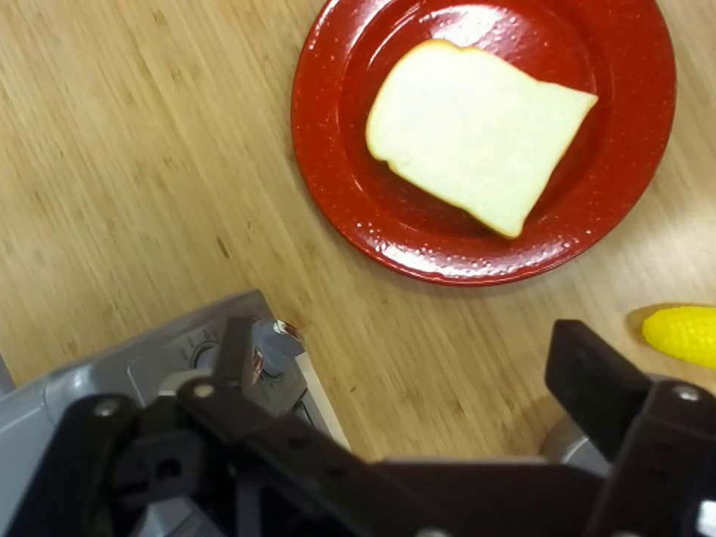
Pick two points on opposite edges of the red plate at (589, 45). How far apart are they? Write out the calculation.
Actual size ≈ 25.7 cm
Edge pixels: (294, 142), (666, 142)
Size in pixels = 666 - 294 = 372 px
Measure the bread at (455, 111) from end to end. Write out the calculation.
Actual size ≈ 13.3 cm
Edge pixels: (389, 73), (553, 168)
Size in pixels = √((553 - 389)² + (168 - 73)²) = 190 px
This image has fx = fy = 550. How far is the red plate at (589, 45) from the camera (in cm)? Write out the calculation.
Depth = focal length · actual size / size in pixels = 550 · 25.7 / 372 = 38.0 cm
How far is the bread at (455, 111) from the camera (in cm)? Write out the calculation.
Depth = focal length · actual size / size in pixels = 550 · 13.3 / 190 = 38.5 cm
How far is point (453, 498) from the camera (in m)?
0.087
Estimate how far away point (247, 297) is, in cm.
35.4
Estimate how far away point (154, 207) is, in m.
0.471
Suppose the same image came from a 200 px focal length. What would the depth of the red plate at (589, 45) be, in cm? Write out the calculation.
Depth = focal length · actual size / size in pixels = 200 · 25.7 / 372 = 13.8 cm
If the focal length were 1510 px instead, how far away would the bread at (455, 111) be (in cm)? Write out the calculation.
Depth = focal length · actual size / size in pixels = 1510 · 13.3 / 190 = 105.7 cm
